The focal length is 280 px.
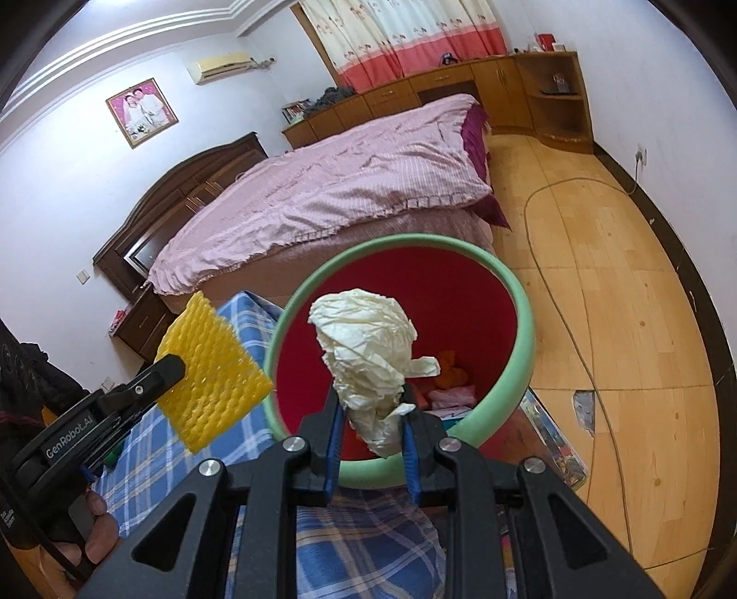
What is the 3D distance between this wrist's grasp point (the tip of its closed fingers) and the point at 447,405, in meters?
0.299

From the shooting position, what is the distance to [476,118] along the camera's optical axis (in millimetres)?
1293

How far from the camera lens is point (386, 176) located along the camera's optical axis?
0.647 metres

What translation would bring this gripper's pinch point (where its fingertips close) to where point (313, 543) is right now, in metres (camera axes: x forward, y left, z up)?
(0.023, 0.041, -0.122)

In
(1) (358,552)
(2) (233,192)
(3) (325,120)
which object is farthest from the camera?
(3) (325,120)

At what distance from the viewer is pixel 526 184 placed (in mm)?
1319

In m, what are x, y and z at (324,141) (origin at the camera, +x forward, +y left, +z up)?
(1.944, 0.370, 1.447)

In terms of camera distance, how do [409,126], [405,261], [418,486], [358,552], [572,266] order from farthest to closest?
[409,126]
[572,266]
[405,261]
[358,552]
[418,486]

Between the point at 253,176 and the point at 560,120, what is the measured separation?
2.569m

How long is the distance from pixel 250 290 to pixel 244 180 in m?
1.575

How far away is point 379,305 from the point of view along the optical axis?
0.118m

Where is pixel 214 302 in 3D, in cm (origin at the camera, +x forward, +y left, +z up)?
(124.3, 76.1, 8.6)

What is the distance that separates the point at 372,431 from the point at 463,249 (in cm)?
20.5

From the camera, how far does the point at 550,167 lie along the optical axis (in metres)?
1.366

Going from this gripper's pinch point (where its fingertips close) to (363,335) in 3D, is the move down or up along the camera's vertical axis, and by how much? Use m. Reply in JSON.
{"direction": "up", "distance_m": 0.031}

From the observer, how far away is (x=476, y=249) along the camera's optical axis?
9.44 inches

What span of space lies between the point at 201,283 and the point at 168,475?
1100 millimetres

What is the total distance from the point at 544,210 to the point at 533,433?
1.235 metres

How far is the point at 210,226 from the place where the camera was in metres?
1.558

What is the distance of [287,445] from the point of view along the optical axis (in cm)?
7.7

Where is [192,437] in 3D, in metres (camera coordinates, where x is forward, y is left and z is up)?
(0.139, 0.109, -0.072)

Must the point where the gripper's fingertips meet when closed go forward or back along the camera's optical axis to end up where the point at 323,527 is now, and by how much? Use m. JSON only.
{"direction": "forward", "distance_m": 0.042}

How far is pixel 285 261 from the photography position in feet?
2.712

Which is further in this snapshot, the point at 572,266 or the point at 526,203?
the point at 526,203

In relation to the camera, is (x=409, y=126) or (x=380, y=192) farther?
(x=409, y=126)

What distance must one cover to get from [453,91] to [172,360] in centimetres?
295.7
